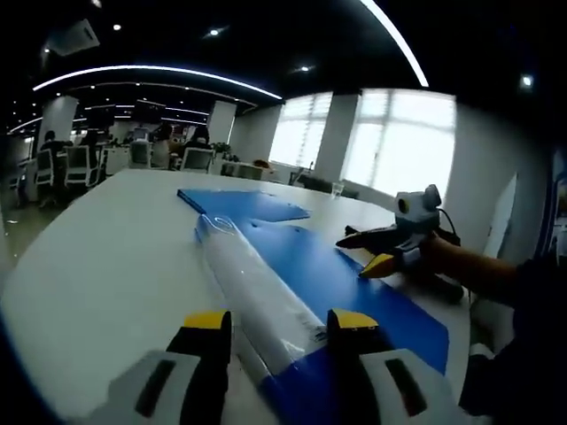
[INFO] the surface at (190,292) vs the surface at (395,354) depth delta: 0.3 ft
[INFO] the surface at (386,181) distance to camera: 7.8 ft
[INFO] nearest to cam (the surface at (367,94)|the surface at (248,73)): The surface at (367,94)
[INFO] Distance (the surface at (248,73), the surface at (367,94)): 9.4 ft
